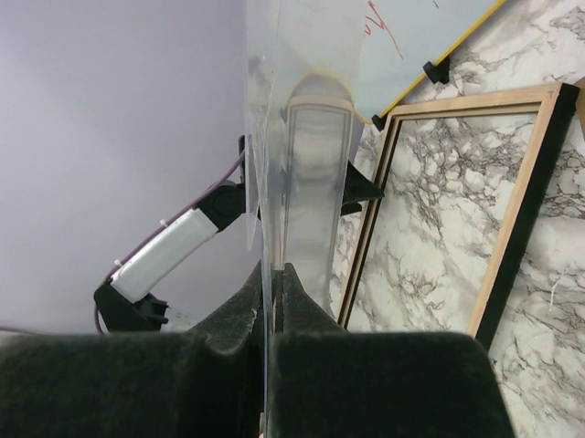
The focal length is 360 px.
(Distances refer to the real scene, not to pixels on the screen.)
Any idea how far the spot at (512,303) is from the spot at (413,75)?

Around 14.0 in.

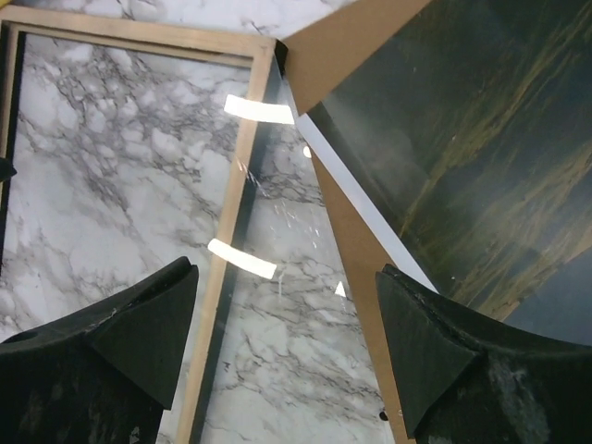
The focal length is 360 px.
Any idea how far the spot at (426,290) is from the spot at (502,346)?

Around 1.7 in.

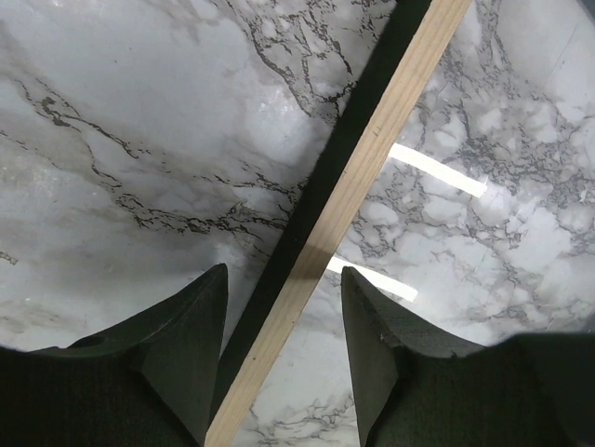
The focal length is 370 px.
Any idea how far the spot at (377,413) is from the spot at (236,99)?

Around 4.3 in.

